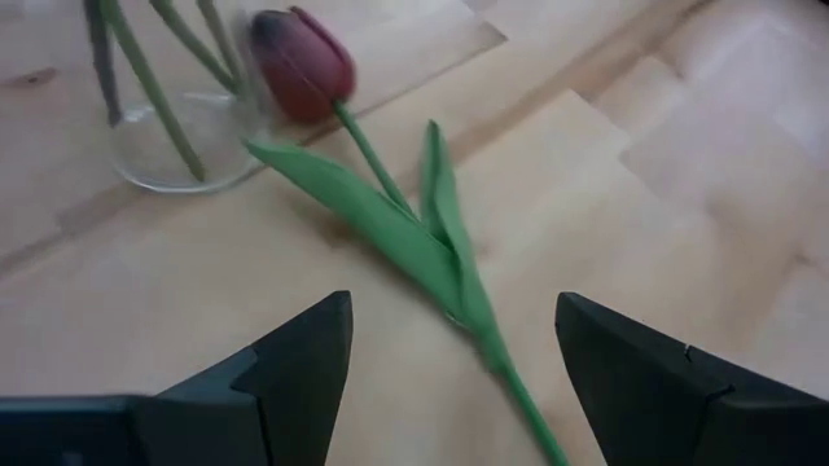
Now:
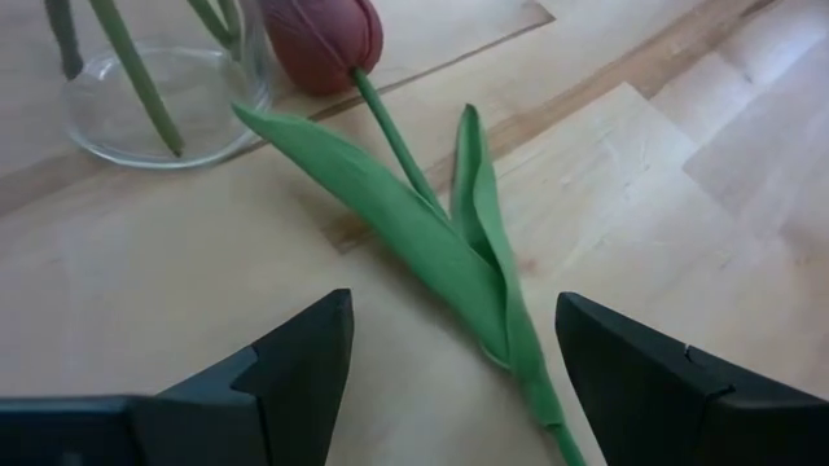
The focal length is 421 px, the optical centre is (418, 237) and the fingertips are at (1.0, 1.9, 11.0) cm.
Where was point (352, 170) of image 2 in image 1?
[338, 185]
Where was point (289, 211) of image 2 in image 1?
[289, 221]
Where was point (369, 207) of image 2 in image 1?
[353, 214]
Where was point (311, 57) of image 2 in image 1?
[299, 95]
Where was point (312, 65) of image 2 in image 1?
[301, 101]
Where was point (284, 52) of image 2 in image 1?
[277, 92]
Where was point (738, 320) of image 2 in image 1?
[666, 283]
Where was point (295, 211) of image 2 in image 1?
[294, 221]
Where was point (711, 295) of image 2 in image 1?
[643, 265]
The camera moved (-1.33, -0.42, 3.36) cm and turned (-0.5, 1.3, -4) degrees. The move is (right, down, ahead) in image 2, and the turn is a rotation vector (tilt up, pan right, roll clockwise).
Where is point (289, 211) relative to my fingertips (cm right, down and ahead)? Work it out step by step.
Same point in image 1: (289, 221)
Lens distortion: small
Corrected for the turn = (289, 221) rotated by (0.5, -1.3, 4) degrees = (280, 208)
Disparity in x = 280 − 289 = -9 px, too small to triangulate
Estimated depth ≈ 13.9 cm
Right of the camera = (x − centre x) × depth / focal length = (289 − 418) × 13.9 / 421 = -4.3 cm
Down from the camera = (y − centre y) × depth / focal length = (211 − 237) × 13.9 / 421 = -0.9 cm
From the fingertips = (right, down, depth) − fingertips = (-4.3, -0.9, 13.9) − (1.0, 1.9, 11.0) = (-5.3, -2.8, 2.9) cm
Would closing now pinch that exact spot? no
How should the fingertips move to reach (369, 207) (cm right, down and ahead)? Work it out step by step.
Same point in image 1: (353, 214)
Lens distortion: small
Corrected for the turn = (353, 214) rotated by (0.5, -1.3, 4) degrees = (345, 205)
Disparity in x = 345 − 369 = -24 px
Pixels from centre = 345 − 418 = -73 px
Depth = (focal length × move right − pixels from centre × move ahead) / disparity = (421 × (-1.33) − (-73) × 3.36) / (-24) = (-559.93 − (-245.28)) / (-24) = -314.65 / (-24) = 13.1 cm
Right of the camera = (x − centre x) × depth / focal length = (369 − 418) × 13.1 / 421 = -1.5 cm
Down from the camera = (y − centre y) × depth / focal length = (207 − 237) × 13.1 / 421 = -0.9 cm
From the fingertips = (right, down, depth) − fingertips = (-1.5, -0.9, 13.1) − (1.0, 1.9, 11.0) = (-2.5, -2.8, 2.1) cm
Would closing now pinch that exact spot? no
